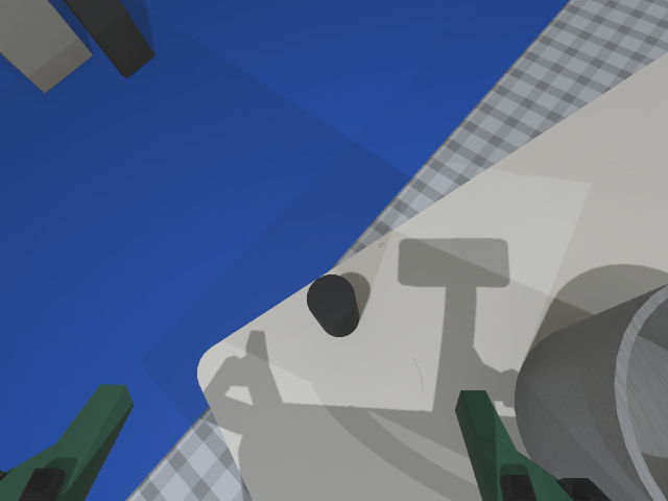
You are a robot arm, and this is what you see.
Depth to the cylinder at (334, 305), please. (Unit: metres) Reply in plain English. -> I'd estimate 0.18 m.
Estimate how far from the lens the surface at (593, 241) is. (Unit: metres) Reply in plain English. -> Estimated at 0.22 m.
Tell me how far it is between the cylinder at (334, 305) and the surface at (334, 150). (Unit: metres) Reply in plain English. -> Around 1.10 m, point to point.
Where along the depth axis is the surface at (15, 240), counting from the camera in metres? Reply in plain English. -> I'd say 1.23 m.
I need the actual distance from the surface at (273, 99) to the surface at (229, 119), not the on-screen one. (Unit: metres) Reply in plain English. -> Best guess: 0.17 m.
